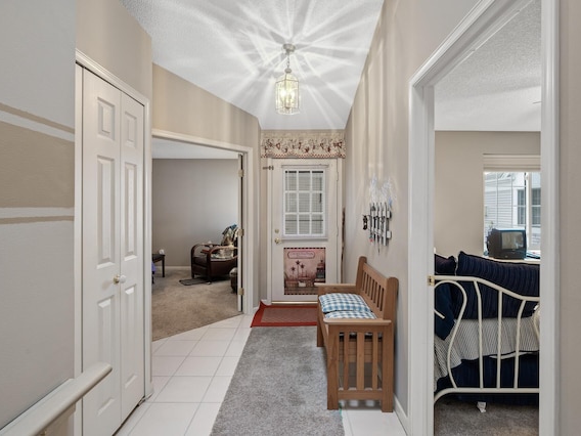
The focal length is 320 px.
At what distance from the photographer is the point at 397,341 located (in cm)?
206

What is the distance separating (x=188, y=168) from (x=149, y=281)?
4.98 m

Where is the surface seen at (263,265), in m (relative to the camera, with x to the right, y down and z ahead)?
(-0.37, 0.65, 4.36)

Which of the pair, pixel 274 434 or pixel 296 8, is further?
pixel 296 8

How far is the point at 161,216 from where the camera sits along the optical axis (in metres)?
6.82

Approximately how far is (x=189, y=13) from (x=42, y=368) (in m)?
2.34

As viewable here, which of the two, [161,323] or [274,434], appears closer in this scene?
[274,434]

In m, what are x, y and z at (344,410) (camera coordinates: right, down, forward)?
(0.36, 1.27, 2.09)

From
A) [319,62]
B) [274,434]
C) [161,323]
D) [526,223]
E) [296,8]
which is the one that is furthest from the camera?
[526,223]

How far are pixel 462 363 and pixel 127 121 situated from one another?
2.64 metres

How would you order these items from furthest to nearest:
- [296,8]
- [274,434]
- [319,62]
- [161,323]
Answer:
[161,323] → [319,62] → [296,8] → [274,434]

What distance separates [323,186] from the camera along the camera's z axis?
4469 millimetres

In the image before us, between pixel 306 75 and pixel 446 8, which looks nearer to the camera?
pixel 446 8

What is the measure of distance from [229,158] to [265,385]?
17.0ft

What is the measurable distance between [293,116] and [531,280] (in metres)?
3.12

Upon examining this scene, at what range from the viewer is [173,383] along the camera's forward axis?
244 centimetres

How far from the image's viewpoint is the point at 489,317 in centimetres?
201

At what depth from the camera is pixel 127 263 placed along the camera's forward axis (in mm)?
1992

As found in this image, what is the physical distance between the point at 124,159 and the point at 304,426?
1.95 m

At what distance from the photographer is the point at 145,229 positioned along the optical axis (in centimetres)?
220

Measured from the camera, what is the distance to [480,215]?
13.9 feet

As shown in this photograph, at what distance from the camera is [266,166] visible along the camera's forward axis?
14.3 ft

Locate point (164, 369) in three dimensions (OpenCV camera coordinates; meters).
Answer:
(-1.04, 1.25, 2.65)
